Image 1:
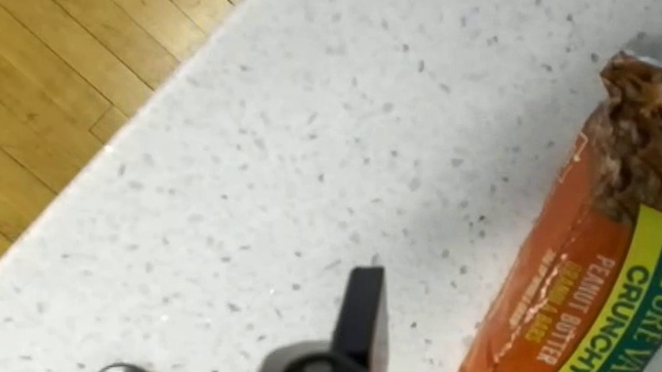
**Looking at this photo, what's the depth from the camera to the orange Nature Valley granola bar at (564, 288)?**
Roughly 0.180 m.

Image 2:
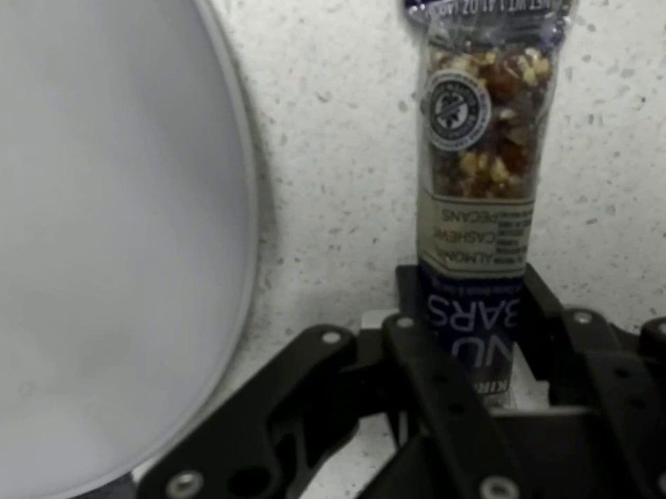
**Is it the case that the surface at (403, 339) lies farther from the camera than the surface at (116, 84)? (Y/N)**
N.

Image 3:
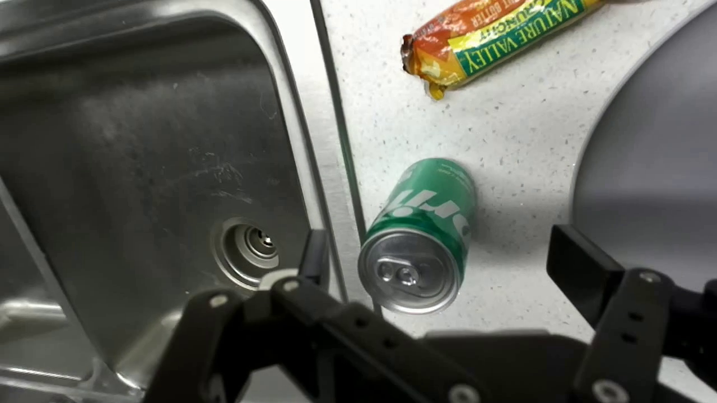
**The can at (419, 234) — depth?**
Somewhere near 0.200 m.

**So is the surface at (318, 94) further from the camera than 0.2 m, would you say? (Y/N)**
Y.

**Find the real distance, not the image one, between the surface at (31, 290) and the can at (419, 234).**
About 0.724 m, straight-line.

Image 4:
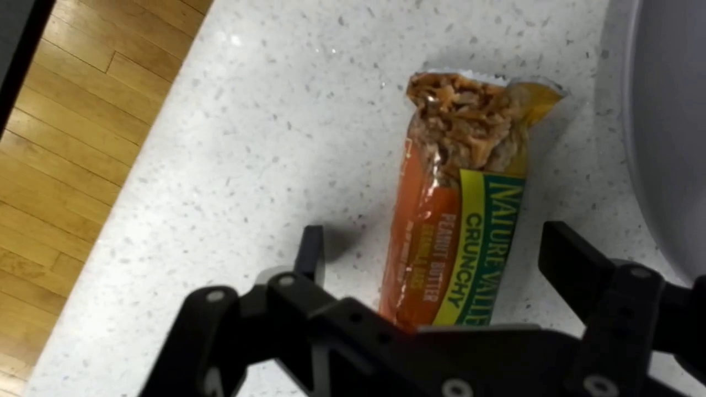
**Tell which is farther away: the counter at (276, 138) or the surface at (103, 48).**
I'd go with the surface at (103, 48).

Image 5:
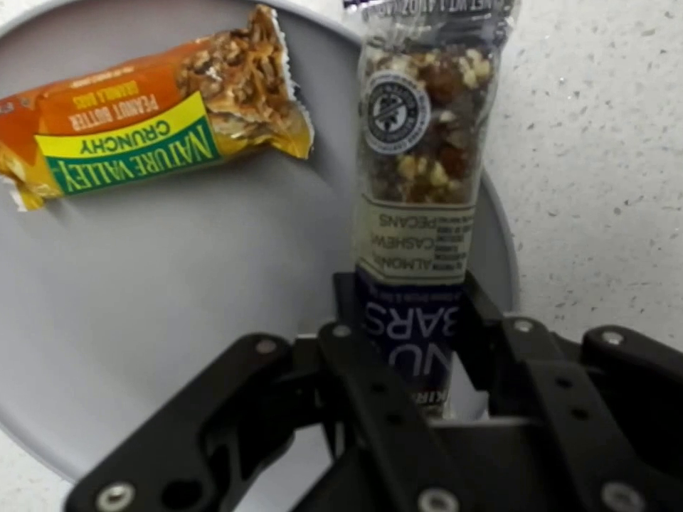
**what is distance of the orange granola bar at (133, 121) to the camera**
Approximately 0.176 m.

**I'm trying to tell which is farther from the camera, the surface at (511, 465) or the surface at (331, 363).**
That would be the surface at (331, 363).

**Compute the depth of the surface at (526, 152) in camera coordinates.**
The surface at (526, 152) sits about 0.201 m away.

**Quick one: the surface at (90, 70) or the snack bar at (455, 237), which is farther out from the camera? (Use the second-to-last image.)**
The surface at (90, 70), it's more distant.

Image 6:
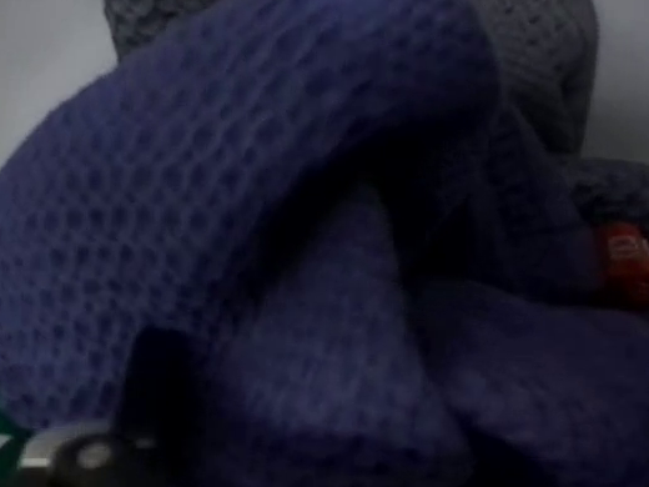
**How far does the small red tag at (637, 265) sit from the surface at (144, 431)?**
approx 0.134 m

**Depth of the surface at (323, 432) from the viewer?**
The surface at (323, 432) sits about 0.126 m away.

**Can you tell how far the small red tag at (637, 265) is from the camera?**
It's about 0.211 m away.

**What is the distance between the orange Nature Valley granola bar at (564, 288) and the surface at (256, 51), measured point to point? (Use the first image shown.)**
approx 0.098 m

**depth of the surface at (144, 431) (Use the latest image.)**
Estimated at 0.117 m.

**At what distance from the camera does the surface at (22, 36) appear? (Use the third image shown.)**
The depth is 0.355 m.

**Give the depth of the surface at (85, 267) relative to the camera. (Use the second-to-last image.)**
Estimated at 0.231 m.

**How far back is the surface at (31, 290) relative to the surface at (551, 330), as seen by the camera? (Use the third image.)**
Something like 0.328 m.

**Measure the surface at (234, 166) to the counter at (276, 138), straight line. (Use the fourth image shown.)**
Just about 0.019 m.

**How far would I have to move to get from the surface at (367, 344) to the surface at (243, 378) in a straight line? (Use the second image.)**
They're about 0.082 m apart.

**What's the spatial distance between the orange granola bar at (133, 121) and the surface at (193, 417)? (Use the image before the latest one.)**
Around 0.120 m.

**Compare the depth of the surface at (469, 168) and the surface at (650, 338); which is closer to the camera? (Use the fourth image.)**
The surface at (650, 338) is the nearer one.

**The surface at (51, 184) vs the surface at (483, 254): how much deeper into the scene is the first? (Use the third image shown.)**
It's 0.187 m farther away.

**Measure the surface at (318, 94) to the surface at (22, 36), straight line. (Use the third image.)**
Straight line: 0.278 m.

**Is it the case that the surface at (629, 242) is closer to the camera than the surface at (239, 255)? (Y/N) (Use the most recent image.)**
N.

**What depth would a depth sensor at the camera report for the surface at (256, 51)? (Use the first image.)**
0.195 m from the camera.

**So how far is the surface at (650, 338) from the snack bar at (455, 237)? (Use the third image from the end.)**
It's about 0.065 m.

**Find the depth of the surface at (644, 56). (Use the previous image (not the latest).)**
I'd estimate 0.185 m.

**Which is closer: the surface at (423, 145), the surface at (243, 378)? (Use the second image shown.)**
The surface at (423, 145), it seems.

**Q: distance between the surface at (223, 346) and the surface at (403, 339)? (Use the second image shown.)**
I'd say 0.079 m.

